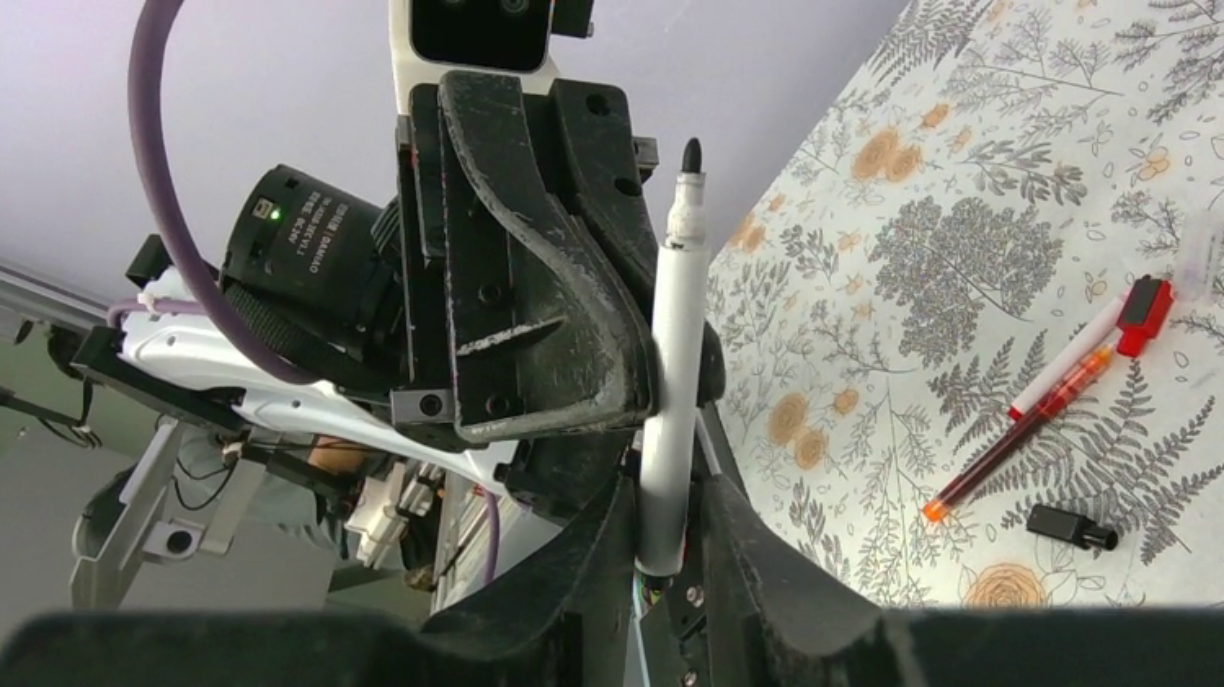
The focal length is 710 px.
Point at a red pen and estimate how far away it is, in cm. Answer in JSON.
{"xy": [1084, 374], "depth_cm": 32.0}
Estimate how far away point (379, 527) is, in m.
1.391
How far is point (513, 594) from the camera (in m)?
0.083
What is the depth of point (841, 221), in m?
0.547
